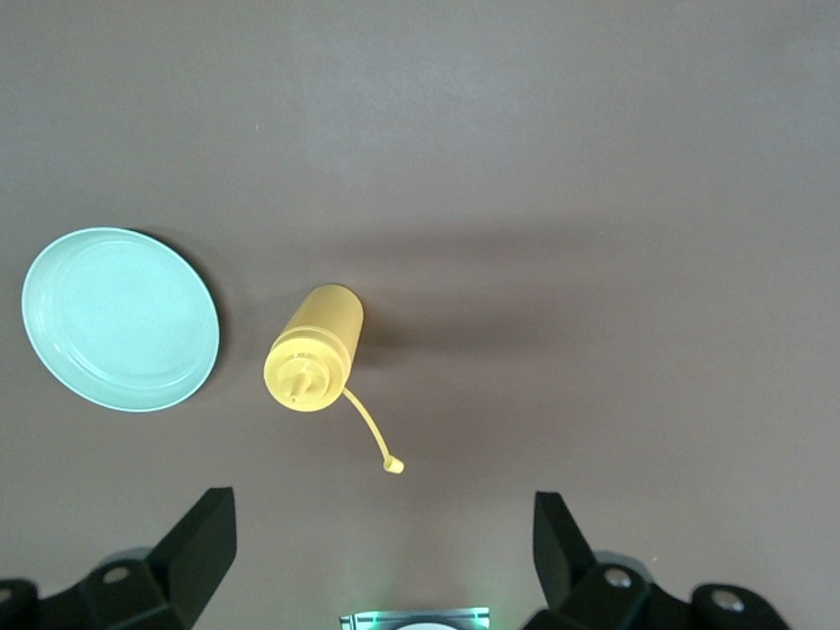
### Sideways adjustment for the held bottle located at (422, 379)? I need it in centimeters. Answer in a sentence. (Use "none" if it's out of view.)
none

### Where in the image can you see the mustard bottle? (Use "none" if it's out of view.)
(316, 352)

